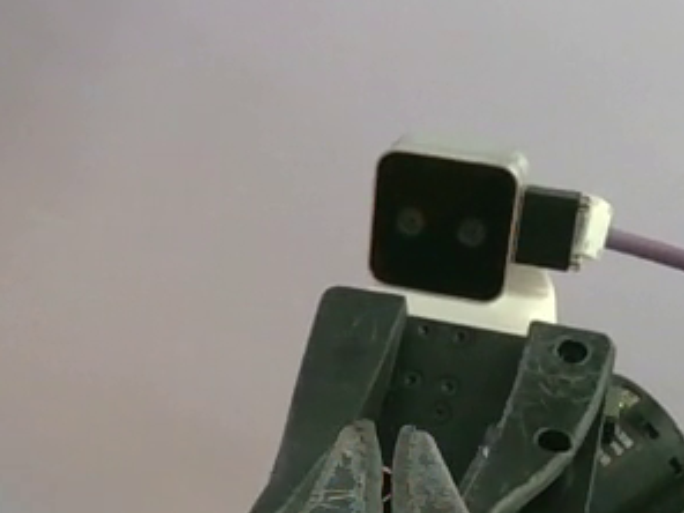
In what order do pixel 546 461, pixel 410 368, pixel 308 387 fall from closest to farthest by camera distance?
pixel 546 461, pixel 308 387, pixel 410 368

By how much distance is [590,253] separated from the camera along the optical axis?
0.29 m

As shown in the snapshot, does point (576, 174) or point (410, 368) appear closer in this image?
point (410, 368)

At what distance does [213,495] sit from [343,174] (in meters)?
0.27

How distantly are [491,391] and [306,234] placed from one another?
1.673ft

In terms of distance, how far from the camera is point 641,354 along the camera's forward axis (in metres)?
0.75

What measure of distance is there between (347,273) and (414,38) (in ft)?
0.59

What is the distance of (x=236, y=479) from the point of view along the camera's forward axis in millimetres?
767

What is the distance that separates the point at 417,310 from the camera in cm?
29.4

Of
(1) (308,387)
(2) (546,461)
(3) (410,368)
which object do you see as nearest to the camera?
(2) (546,461)

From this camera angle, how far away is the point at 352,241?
758 mm

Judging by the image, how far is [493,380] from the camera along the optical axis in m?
0.26

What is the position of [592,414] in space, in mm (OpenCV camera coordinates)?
(61, 38, 237)

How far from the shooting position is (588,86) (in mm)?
745

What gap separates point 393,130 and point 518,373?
0.51m

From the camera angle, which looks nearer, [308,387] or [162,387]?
[308,387]

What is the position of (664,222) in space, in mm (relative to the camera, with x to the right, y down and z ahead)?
(245, -25, 747)

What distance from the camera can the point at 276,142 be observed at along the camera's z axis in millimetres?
758

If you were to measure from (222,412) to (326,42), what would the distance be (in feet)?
0.95

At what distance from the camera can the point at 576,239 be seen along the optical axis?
28.3 cm

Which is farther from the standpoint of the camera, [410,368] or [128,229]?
[128,229]

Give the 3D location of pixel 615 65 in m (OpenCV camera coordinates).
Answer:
(0.204, -0.141, 0.744)

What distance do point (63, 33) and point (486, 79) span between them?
31.3cm
